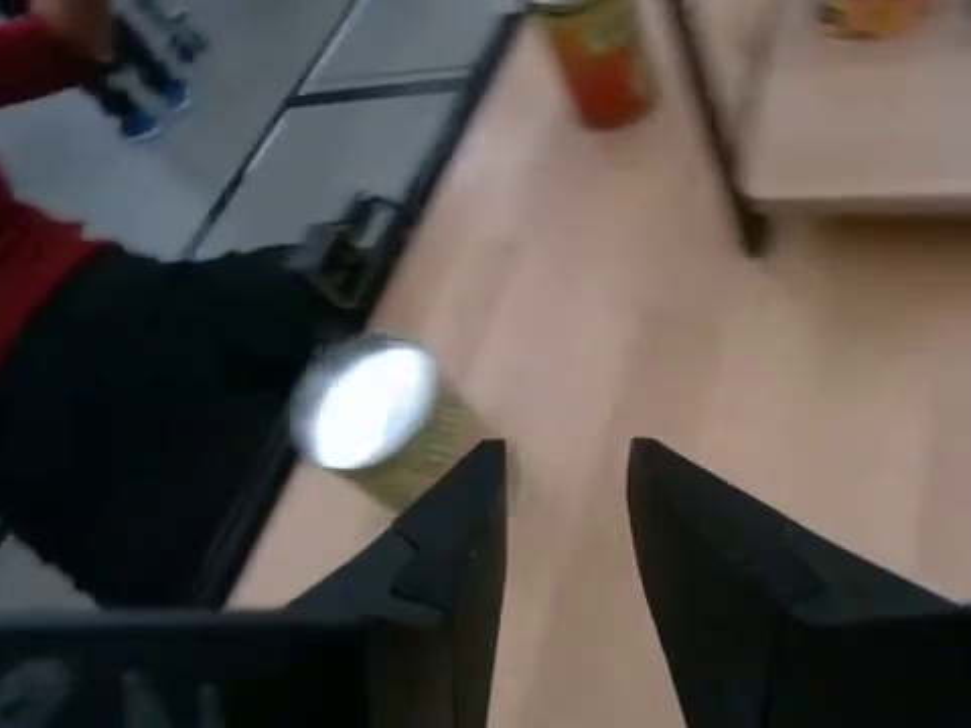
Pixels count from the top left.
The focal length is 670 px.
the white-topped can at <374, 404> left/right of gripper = left
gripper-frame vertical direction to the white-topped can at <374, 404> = down
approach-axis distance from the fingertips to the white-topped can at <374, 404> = 16 centimetres
